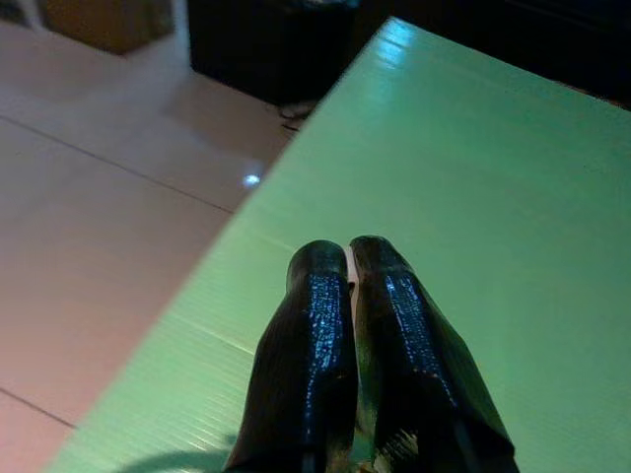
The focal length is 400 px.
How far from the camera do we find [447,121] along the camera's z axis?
0.315 meters

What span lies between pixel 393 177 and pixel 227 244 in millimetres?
117

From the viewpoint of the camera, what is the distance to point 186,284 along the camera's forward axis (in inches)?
6.99

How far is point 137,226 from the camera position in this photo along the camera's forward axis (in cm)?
84.3

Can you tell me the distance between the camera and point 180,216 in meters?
0.873

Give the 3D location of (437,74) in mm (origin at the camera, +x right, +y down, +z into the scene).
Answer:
(113, -149, 369)

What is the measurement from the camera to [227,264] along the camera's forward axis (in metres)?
0.187

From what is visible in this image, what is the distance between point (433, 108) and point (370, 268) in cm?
28.0

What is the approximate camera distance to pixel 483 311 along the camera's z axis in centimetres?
19.8

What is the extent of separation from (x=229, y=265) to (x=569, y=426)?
0.533ft

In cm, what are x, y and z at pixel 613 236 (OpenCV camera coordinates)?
(19.7, 0.1, 26.3)

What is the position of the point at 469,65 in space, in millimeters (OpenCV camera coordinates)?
(155, -170, 399)

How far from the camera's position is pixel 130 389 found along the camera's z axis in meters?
0.146

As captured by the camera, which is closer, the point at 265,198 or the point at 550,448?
the point at 550,448

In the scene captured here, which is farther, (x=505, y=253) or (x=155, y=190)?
(x=155, y=190)

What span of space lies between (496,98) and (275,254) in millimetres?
285

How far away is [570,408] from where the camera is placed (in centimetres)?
17.3

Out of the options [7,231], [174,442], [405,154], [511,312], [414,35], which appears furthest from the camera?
[7,231]

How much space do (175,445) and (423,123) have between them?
0.265 metres

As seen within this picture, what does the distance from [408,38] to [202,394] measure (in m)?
0.398

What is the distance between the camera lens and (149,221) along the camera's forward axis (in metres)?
0.853

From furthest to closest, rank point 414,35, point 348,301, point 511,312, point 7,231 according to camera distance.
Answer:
point 7,231, point 414,35, point 511,312, point 348,301

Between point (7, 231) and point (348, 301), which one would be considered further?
point (7, 231)
